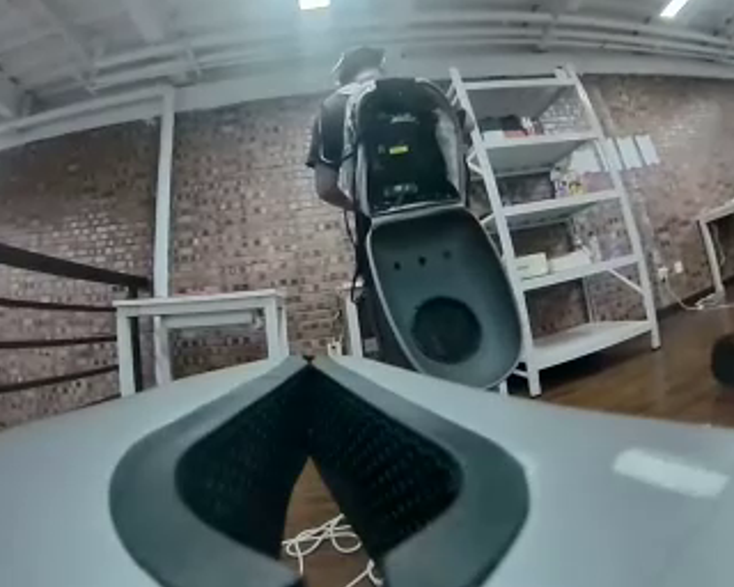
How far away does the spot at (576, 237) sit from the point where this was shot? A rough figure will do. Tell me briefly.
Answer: Depth: 9 feet.
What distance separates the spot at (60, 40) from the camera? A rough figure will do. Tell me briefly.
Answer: It's about 6 feet away.
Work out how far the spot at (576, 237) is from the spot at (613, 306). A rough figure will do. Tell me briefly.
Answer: 2 feet
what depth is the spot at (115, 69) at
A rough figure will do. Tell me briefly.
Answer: Depth: 7 feet.
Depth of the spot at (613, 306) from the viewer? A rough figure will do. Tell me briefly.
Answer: Approximately 9 feet.
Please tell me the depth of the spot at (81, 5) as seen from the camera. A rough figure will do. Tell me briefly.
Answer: Roughly 5 feet.
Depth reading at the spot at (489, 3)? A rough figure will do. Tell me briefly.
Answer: About 8 feet.
